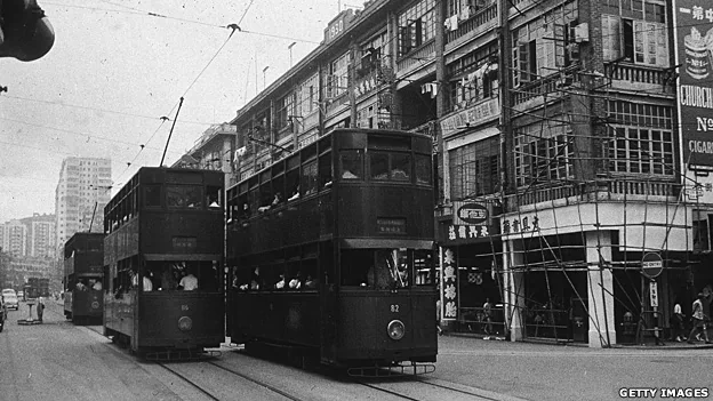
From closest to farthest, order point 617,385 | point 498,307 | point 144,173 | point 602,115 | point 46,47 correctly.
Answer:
point 46,47 → point 617,385 → point 144,173 → point 602,115 → point 498,307

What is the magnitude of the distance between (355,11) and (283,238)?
77.5 ft

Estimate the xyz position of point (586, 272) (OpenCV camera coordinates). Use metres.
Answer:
(6.57, 2.05, 23.36)

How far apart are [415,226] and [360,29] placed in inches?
948

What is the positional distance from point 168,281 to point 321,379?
5.44 metres

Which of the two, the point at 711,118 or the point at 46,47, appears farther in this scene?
the point at 711,118

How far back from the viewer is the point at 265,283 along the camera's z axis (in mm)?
18500

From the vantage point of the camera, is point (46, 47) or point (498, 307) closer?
point (46, 47)

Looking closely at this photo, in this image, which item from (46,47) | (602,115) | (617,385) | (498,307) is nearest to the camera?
(46,47)

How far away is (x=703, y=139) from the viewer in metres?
23.9

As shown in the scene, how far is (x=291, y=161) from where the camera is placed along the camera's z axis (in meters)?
17.0

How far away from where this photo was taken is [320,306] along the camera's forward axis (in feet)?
48.4

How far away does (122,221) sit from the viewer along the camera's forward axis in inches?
839

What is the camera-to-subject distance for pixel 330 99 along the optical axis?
40438 mm

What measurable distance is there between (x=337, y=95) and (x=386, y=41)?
5536 mm

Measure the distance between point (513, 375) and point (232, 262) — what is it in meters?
8.97

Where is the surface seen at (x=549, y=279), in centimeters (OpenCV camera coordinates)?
(601, 246, 2556)

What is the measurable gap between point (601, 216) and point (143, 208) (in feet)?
40.1

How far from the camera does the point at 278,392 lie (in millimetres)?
12531

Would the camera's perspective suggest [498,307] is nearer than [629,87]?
No

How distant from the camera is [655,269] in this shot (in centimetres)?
1994

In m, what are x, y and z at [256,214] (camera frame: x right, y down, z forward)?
(-2.35, 0.32, 19.25)

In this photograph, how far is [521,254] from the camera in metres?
26.4
